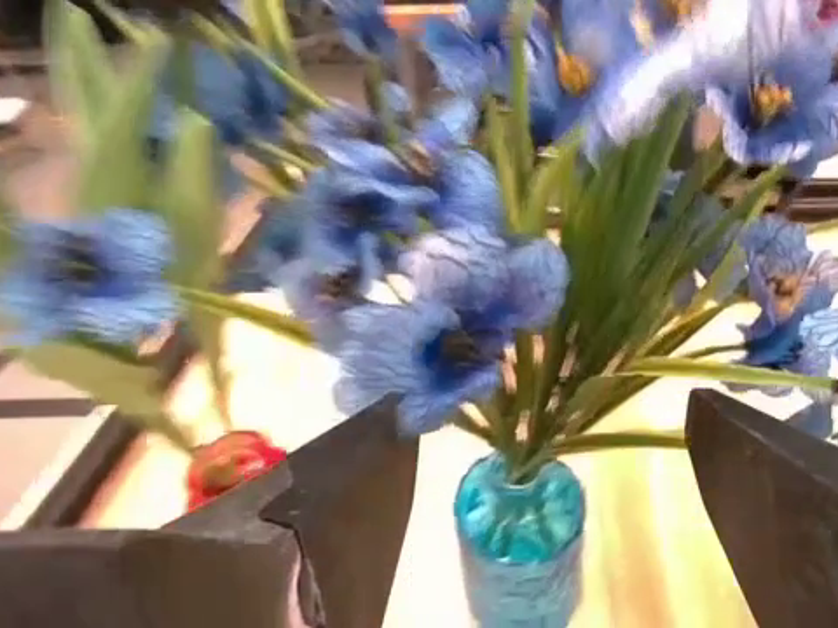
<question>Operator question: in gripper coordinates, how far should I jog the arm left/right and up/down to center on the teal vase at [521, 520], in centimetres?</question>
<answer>Move 0.2 centimetres left and 11.2 centimetres down.</answer>
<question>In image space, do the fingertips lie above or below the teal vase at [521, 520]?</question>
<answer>In the 2D image, the fingertips are above the teal vase at [521, 520].</answer>
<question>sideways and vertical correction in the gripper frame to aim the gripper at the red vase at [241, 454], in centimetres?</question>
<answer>It's 11.4 centimetres left and 7.2 centimetres down in the gripper's frame.</answer>
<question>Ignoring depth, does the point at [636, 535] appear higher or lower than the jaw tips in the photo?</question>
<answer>The point at [636, 535] is lower in the photo.</answer>
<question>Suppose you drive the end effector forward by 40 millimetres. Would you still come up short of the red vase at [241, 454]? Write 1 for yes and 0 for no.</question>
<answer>1</answer>
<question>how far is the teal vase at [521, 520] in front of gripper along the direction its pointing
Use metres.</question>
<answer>0.106 metres from the fingertips.</answer>
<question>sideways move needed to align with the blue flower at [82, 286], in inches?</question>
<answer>3.5 inches left.</answer>
